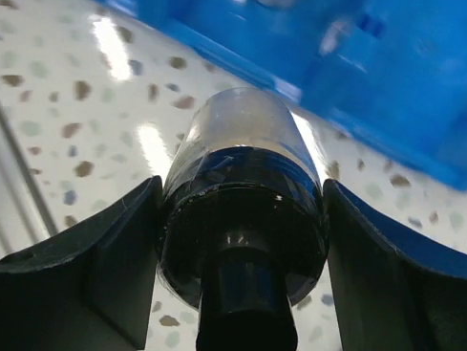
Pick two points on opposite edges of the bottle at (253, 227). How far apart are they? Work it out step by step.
Actual size: about 5.2 cm
Opposite edges: (159, 227), (328, 227)
Size in the image = 328 - 159 = 169 px
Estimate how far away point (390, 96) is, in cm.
36.8
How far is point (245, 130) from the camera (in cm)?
14.8
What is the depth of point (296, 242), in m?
0.112
